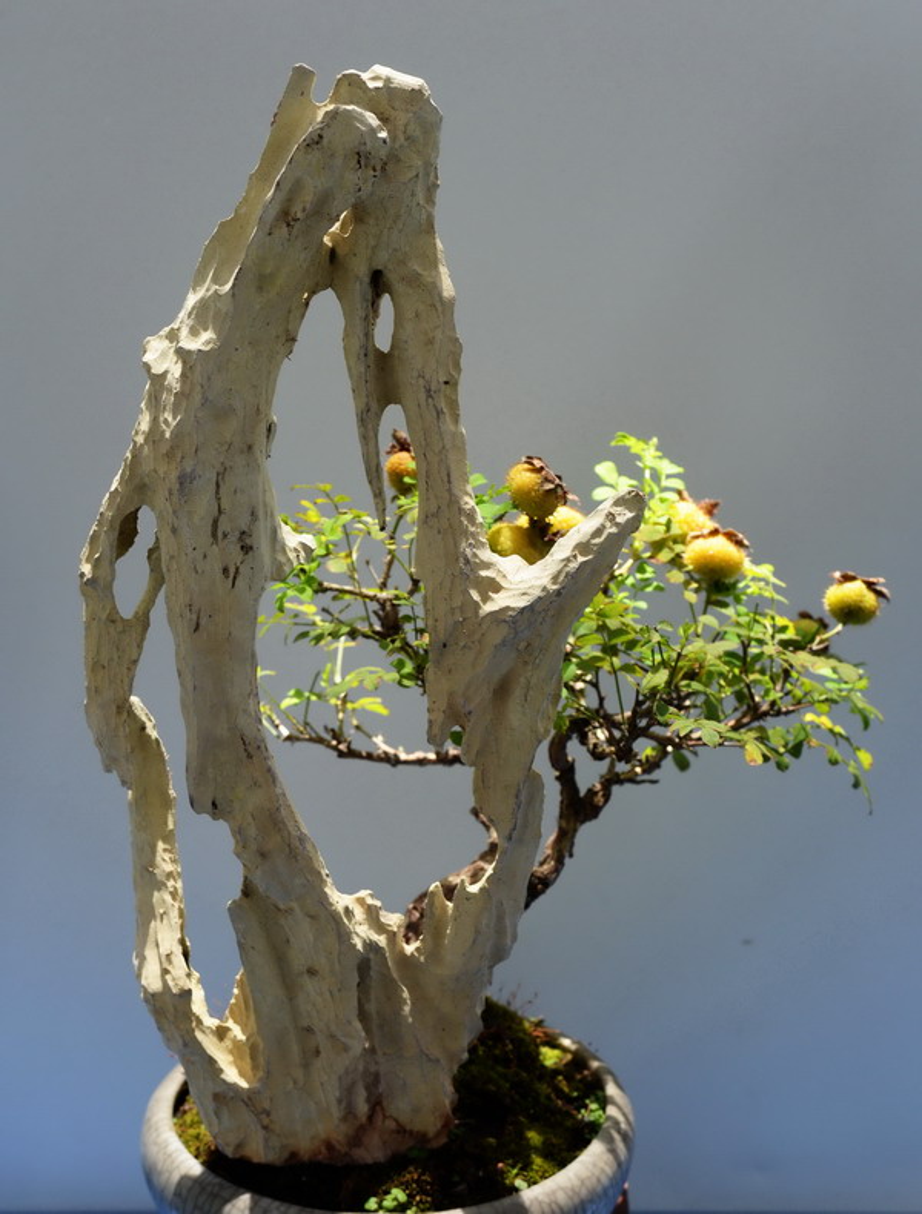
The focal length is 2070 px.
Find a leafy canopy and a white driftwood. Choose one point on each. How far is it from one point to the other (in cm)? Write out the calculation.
Leafy canopy: at (612, 664), depth ≈ 106.8 cm
White driftwood: at (212, 560), depth ≈ 97.2 cm
Gap across the image ≈ 20.2 cm
Depth gap = 106.8 − 97.2 = 9.6 cm
Straight-line distance = √(gap across the image² + depth gap²) = √(20.2² + 9.6²) = 22.4 cm
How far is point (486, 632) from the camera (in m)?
0.992
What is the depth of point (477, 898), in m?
1.048
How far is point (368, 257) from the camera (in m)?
0.982
